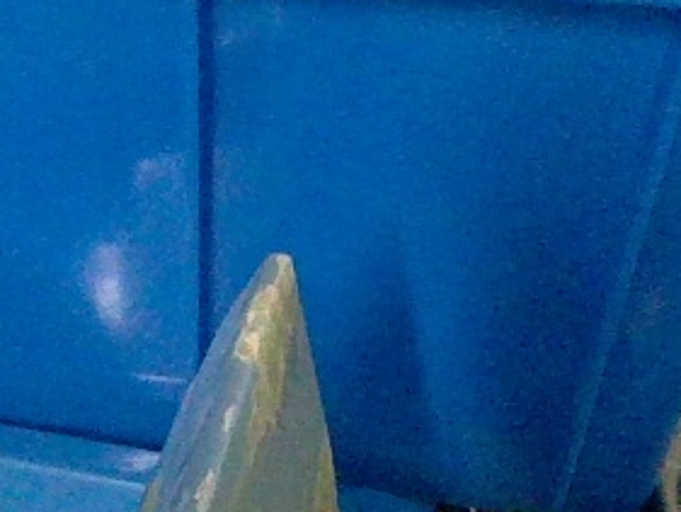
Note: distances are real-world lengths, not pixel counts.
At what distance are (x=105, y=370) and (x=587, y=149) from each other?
0.136 m

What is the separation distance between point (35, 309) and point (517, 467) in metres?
0.134

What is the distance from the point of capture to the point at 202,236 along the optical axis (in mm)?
233

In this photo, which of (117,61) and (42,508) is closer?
(117,61)

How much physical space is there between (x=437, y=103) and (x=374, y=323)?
6.1 centimetres

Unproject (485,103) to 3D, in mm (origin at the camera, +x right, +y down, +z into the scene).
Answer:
(30, -32, 207)

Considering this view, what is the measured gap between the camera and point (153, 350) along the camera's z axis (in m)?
0.256

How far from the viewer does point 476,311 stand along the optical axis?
239mm

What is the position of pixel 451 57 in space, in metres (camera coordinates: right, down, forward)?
(0.022, -0.041, 0.202)

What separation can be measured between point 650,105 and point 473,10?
0.041m

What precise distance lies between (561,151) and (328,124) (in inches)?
1.93

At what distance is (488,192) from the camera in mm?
220

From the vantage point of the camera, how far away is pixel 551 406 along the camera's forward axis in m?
0.253

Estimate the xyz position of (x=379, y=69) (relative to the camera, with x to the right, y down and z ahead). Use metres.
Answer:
(0.008, -0.039, 0.205)

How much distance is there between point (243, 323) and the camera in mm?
151

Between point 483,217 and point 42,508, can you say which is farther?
point 42,508

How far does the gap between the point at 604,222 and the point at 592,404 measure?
0.171 feet

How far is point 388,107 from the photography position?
0.689 feet

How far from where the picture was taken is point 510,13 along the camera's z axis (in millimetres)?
196

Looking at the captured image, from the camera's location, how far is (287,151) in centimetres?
21.8

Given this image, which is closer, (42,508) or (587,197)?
(587,197)
